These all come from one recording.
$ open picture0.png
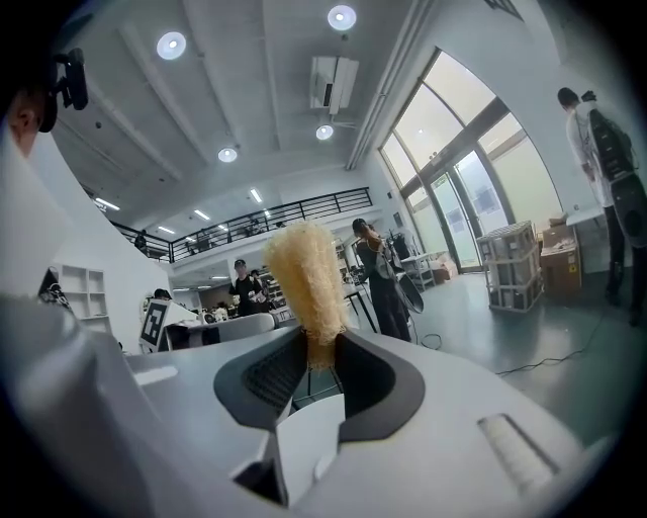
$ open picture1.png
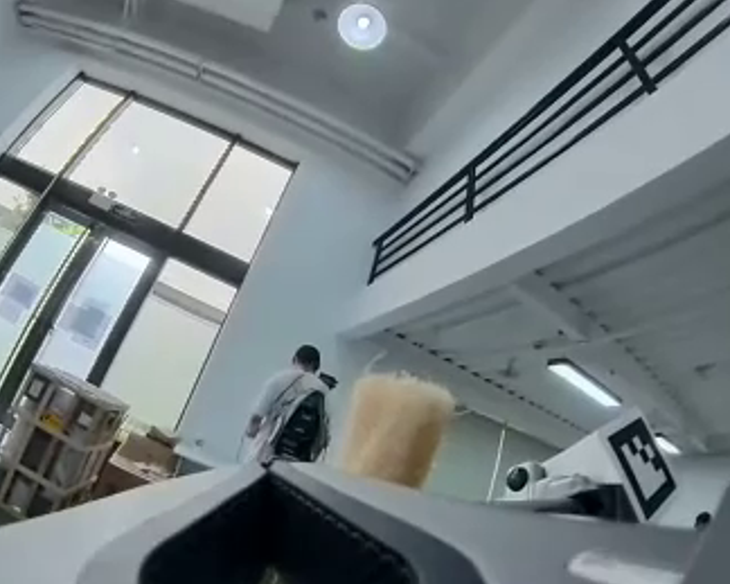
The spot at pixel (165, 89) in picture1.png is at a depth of 3.62 meters.
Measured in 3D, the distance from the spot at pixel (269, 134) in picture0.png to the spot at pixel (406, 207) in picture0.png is 4.85 meters.
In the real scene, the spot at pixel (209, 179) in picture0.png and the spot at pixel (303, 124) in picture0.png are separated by 3.68 meters, point to point.
